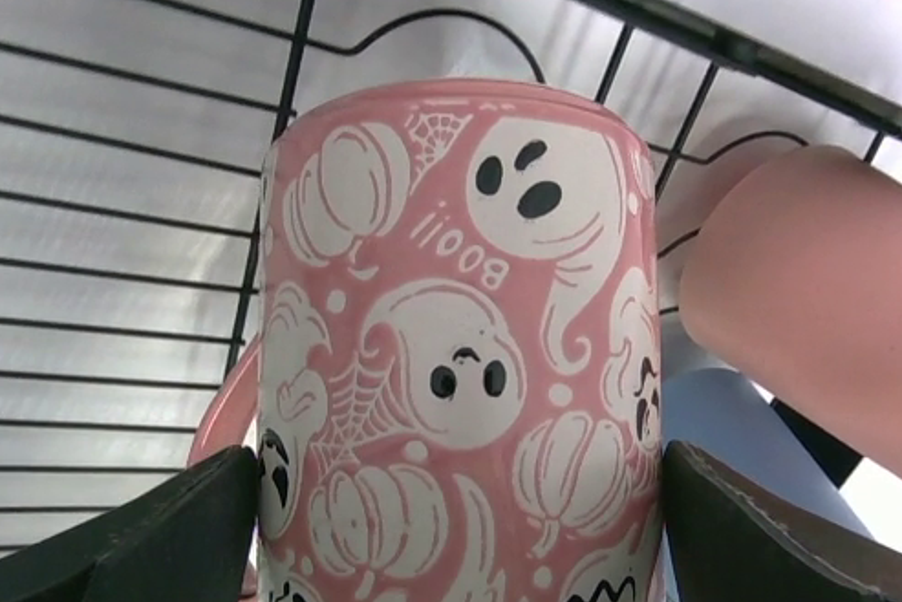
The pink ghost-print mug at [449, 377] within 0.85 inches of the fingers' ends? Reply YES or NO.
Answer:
NO
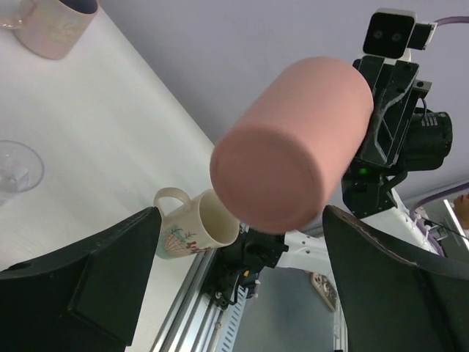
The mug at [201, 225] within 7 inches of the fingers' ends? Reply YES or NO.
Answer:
NO
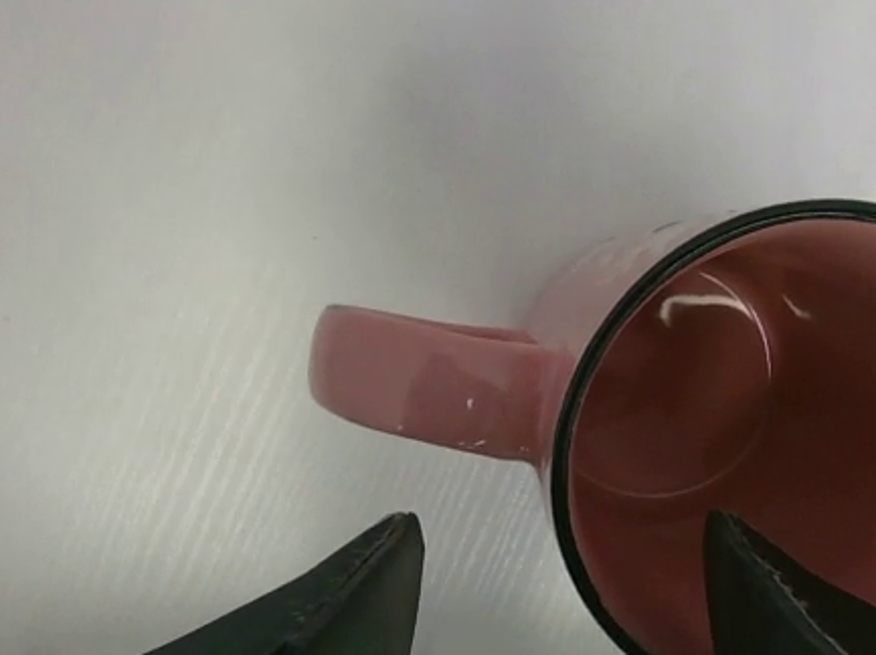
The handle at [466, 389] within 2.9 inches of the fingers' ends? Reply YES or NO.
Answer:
YES
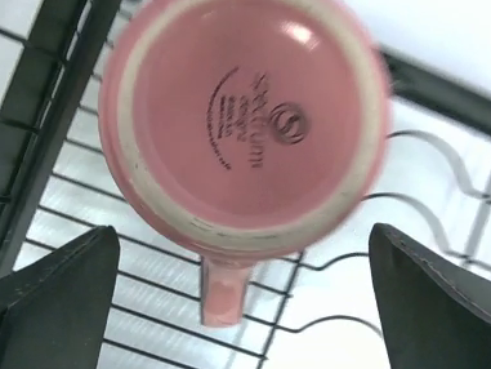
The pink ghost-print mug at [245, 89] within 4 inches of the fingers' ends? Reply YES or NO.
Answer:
YES
